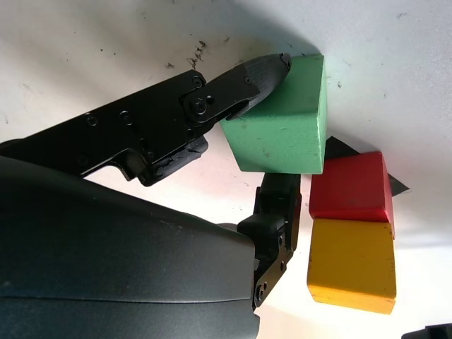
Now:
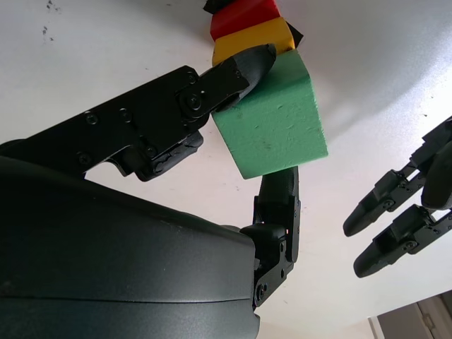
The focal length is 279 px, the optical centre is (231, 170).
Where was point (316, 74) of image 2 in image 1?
[407, 213]
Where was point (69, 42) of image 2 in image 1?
hidden
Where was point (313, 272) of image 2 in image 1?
[354, 311]
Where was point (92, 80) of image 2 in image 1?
[177, 174]
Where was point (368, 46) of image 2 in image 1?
out of view
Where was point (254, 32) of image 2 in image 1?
[351, 241]
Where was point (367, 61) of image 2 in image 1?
out of view
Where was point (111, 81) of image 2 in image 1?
[195, 178]
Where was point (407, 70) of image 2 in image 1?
out of view
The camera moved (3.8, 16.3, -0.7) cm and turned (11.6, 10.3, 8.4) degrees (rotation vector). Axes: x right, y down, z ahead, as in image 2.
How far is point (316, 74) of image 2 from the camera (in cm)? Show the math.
In image 1: (407, 213)
Lens distortion: small
With the camera's turn undone = (407, 213) rotated by (-11.6, -10.3, -8.4) degrees = (357, 245)
Shift in y = 245 - 74 = 171 px
Pixels from centre = 245 - 170 = 75 px
Depth = (focal length * move down - pixels from centre * move ahead) / shift = (279 * 16.3 - 75 * (-0.7)) / 171 = (4547.7 - (-52.5)) / 171 = 4600.2 / 171 = 26.9 cm
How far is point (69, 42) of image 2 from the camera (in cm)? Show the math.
In image 1: hidden, so can't triangulate
Depth by eye ≈ 25.1 cm
